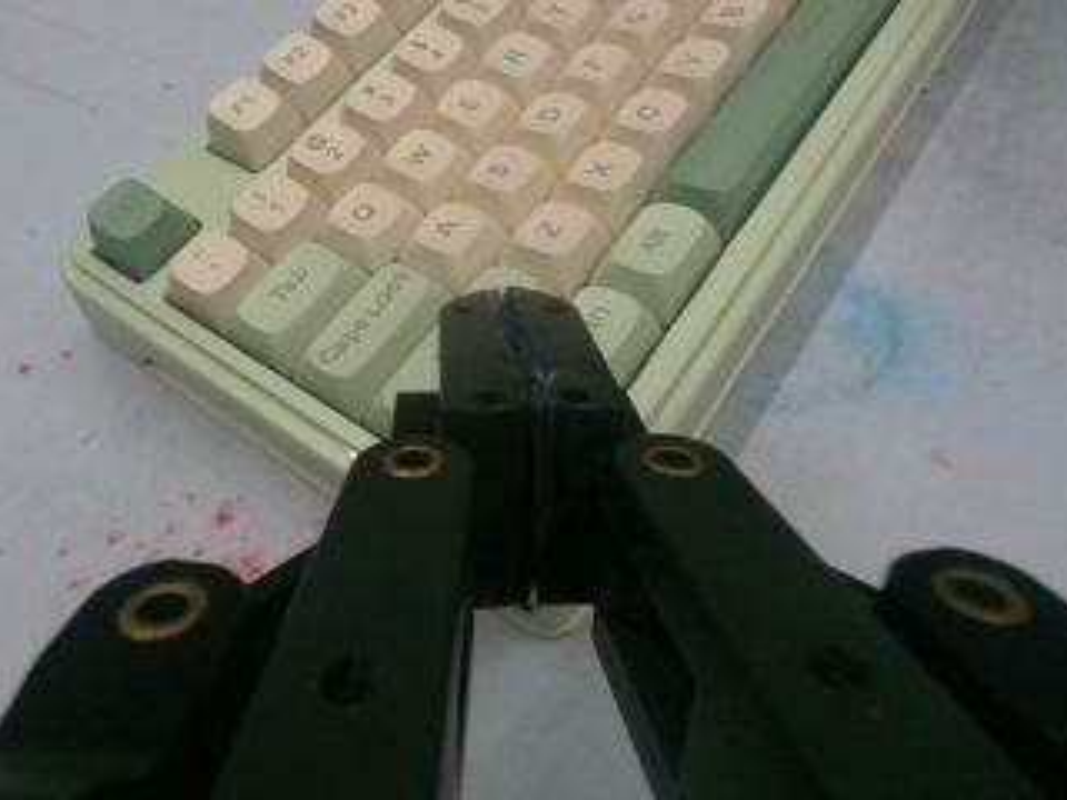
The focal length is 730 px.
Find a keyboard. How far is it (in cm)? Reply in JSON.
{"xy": [598, 151], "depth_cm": 15.1}
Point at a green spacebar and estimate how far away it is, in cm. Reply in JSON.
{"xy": [725, 168], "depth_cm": 14.4}
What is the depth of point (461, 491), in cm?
7.5
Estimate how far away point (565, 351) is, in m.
0.10
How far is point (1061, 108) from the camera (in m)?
0.17
